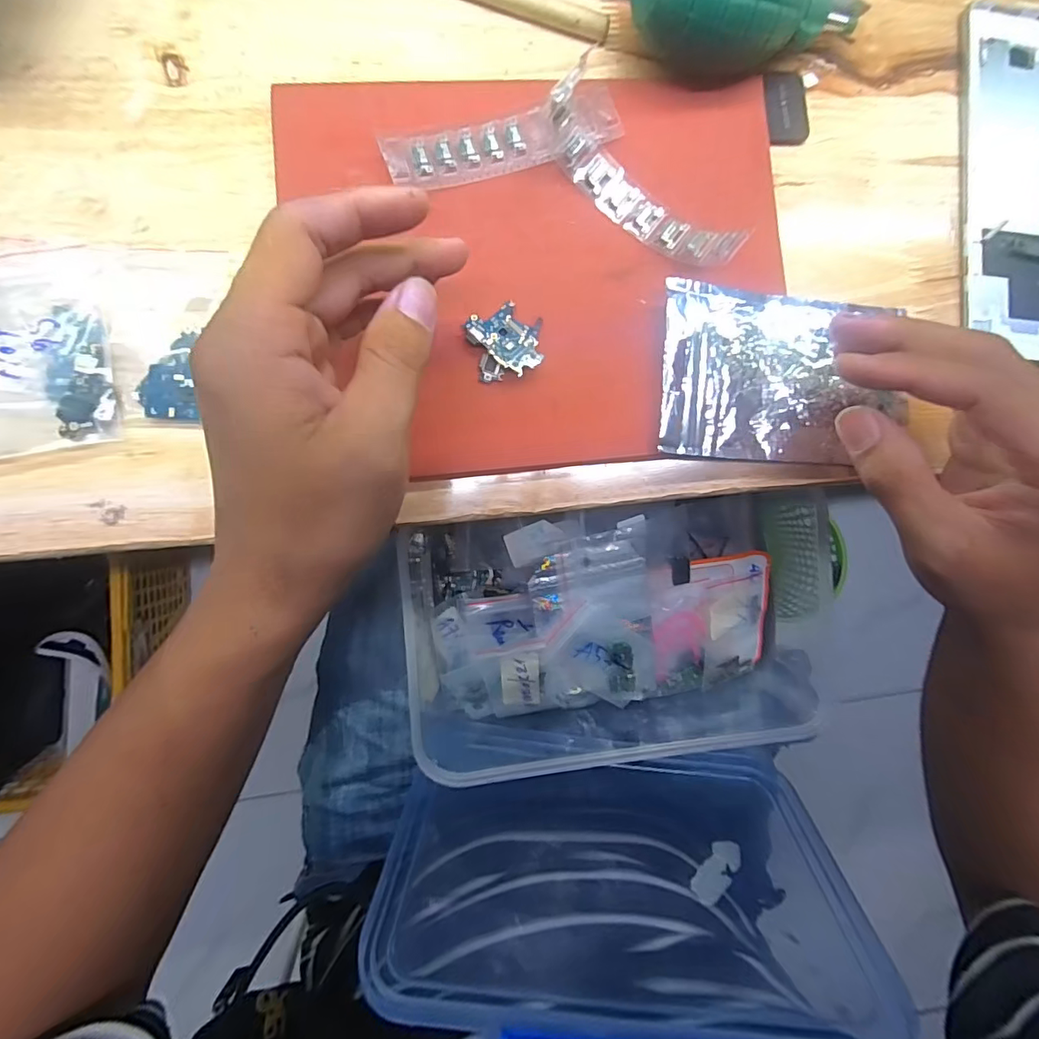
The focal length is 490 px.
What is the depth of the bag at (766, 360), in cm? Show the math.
Opposite edges: (660, 403), (907, 403)
Physical size ≈ 12.3 cm
Size in pixels = 907 - 660 = 247 px
Distance from the camera = focal length * physical size / size in pixels = 490 * 12.3 / 247 = 24.4 cm
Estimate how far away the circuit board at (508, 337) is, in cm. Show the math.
Opposite edges: (470, 345), (541, 320)
Physical size ≈ 3.6 cm
Size in pixels = sqrt((541 - 470)^2 + (345 - 320)^2) = 75 px
Distance from the camera = focal length * physical size / size in pixels = 490 * 3.6 / 75 = 23.5 cm
